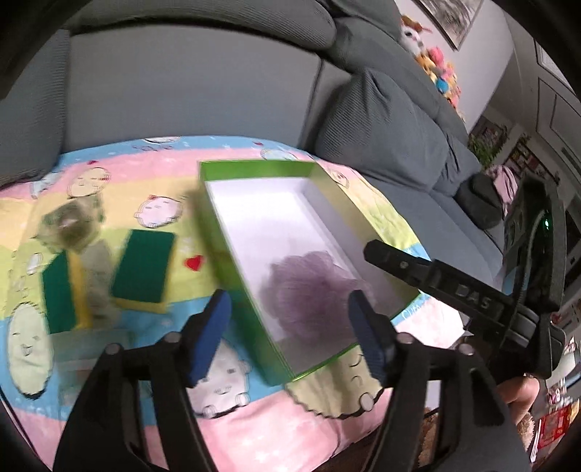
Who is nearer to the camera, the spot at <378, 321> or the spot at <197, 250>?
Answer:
Should be the spot at <378, 321>.
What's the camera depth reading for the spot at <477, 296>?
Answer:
About 82 mm from the camera.
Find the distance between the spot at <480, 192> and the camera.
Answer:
1003 mm.
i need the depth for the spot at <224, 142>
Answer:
Estimated at 503 mm.
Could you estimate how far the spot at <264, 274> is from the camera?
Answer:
It's 268 mm away.
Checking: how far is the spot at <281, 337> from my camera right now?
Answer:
Approximately 216 mm.
